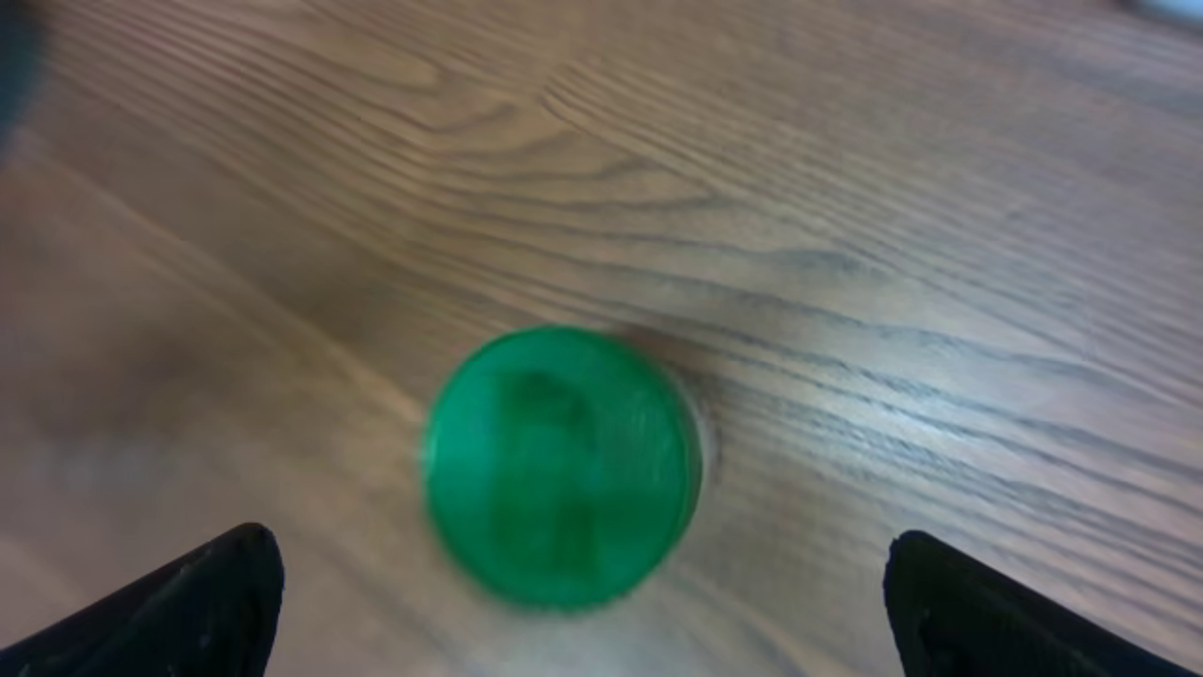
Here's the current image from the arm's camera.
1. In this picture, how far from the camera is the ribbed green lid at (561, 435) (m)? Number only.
0.141
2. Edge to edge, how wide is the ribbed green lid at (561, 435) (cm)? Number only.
6.5
